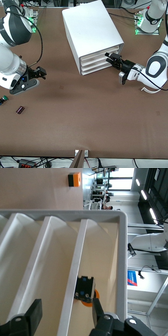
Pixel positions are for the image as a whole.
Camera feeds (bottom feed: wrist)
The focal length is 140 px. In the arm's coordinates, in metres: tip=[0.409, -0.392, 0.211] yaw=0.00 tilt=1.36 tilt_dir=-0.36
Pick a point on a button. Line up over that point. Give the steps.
Button: pixel (84, 289)
Where the gripper would land: (18, 296)
Error right in the picture: about 0.047 m
Error up in the picture: about -0.013 m, after correcting for the viewing angle (in raw pixels, the point is above the landing spot)
Picture right, in the arm's axes = (cos(yaw), sin(yaw)) = (cos(0.00), sin(0.00)) = (1.000, 0.000)
Picture up, in the arm's axes = (-sin(yaw), cos(yaw)) = (0.000, 1.000)
Move = error right * picture right + error up * picture up = 0.047 * (1.000, 0.000) + (-0.013) * (0.000, 1.000) = (0.047, -0.013) m
Target = tip + move = (0.409, -0.392) + (0.047, -0.013) = (0.456, -0.405) m
Length of the move = sqrt(0.047^2 + (-0.013)^2) = 0.049 m
Lined up already (within 0.02 m)? 0.049 >= 0.02, so no
